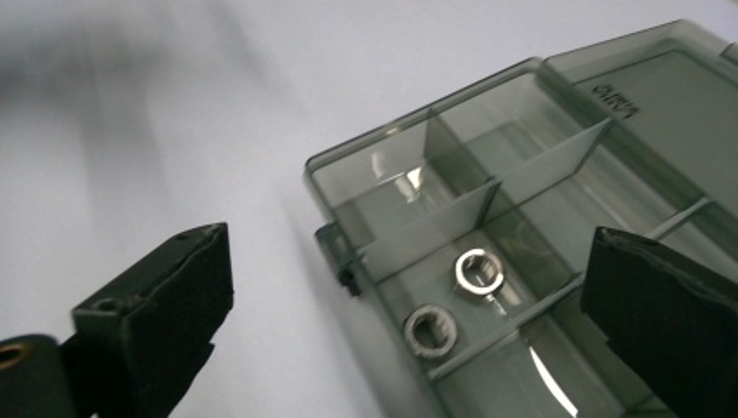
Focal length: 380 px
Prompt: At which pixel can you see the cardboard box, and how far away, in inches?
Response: I can't spot any cardboard box.

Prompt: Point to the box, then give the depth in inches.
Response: (436, 216), 6 inches

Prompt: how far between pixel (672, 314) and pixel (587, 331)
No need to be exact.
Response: approx. 4 inches

